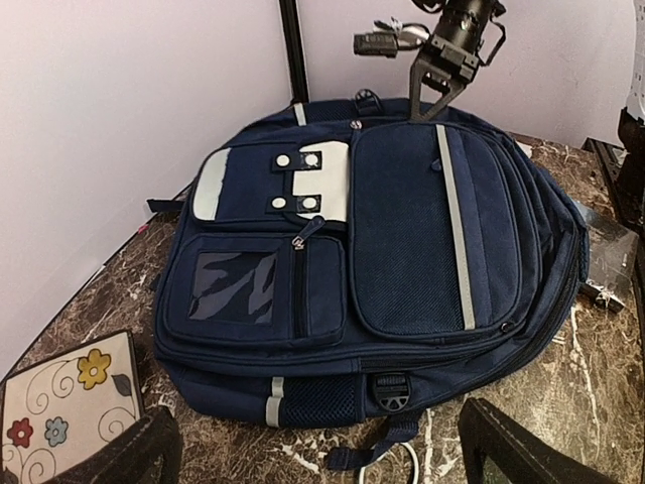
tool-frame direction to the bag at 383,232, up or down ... Down.
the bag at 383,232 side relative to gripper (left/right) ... Right.
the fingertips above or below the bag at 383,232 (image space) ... Below.
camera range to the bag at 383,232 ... 292 mm.
